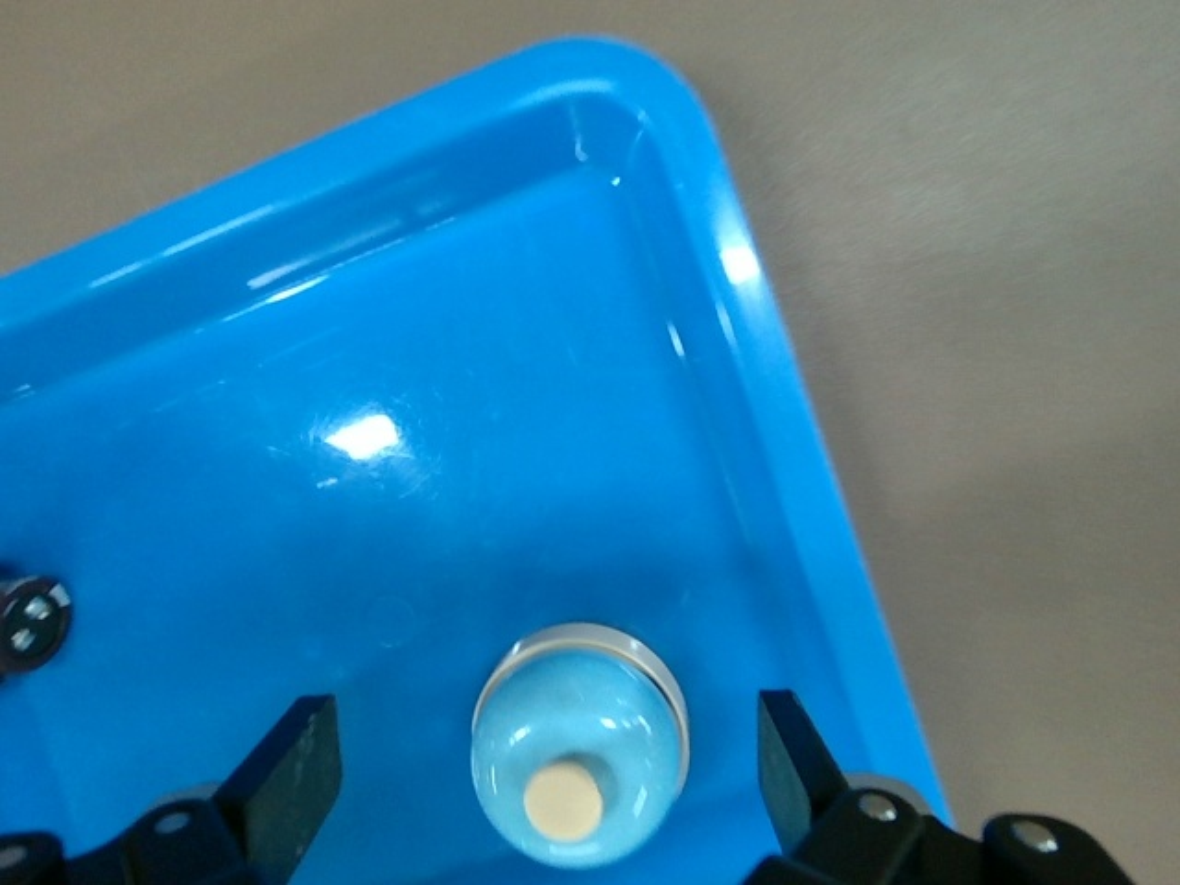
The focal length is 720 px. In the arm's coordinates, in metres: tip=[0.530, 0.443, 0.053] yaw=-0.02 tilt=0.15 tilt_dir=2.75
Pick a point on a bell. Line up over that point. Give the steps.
Bell: pixel (579, 743)
Going straight down, the gripper lands at: (565, 668)
Error right in the image ~ 0.005 m
Error up in the image ~ -0.016 m
Image right, in the arm's axes = (cos(yaw), sin(yaw)) = (cos(-0.02), sin(-0.02)) = (1.000, -0.020)
Image up, in the arm's axes = (-sin(yaw), cos(yaw)) = (0.020, 1.000)
Move = error right * image right + error up * image up = 0.005 * (1.000, -0.020) + (-0.016) * (0.020, 1.000) = (0.005, -0.016) m
New position = tip + move = (0.530, 0.443) + (0.005, -0.016) = (0.535, 0.427) m
Length of the move = sqrt(0.005**2 + (-0.016)**2) = 0.017 m
Lined up already (within 0.02 m)? 0.017 < 0.02, so yes
